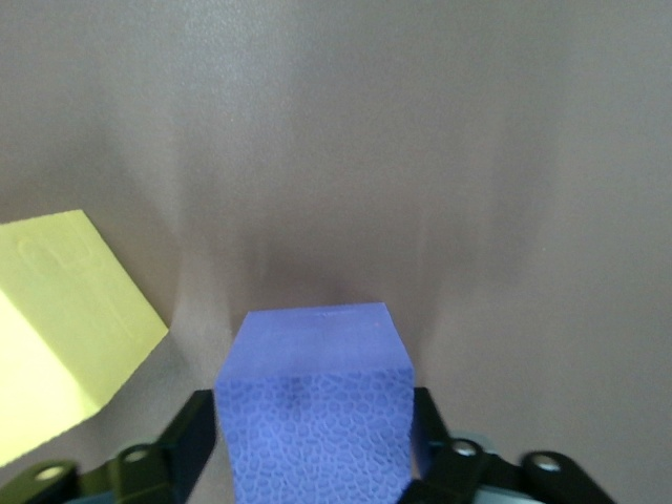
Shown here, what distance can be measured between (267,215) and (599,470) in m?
0.21

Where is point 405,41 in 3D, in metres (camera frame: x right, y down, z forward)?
(0.026, -0.081, 0.154)

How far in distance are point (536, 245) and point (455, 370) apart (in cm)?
6.6

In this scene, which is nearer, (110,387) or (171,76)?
(110,387)

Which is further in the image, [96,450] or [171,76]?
[96,450]

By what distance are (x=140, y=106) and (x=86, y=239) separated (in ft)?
0.18

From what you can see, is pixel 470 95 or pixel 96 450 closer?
pixel 470 95

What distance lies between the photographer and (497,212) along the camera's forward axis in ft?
0.56

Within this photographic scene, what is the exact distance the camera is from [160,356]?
6.92 inches

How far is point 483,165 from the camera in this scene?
0.544ft

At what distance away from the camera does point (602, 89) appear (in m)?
0.16

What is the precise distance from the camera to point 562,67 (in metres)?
0.16

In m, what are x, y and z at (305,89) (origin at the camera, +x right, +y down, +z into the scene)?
(-0.013, -0.063, 0.156)

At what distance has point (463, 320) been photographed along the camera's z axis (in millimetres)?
181

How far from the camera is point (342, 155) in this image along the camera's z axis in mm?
163

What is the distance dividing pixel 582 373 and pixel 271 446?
15.1 cm

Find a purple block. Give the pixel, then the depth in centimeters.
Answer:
(313, 404), 11.9 centimeters

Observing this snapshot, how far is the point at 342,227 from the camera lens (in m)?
0.17
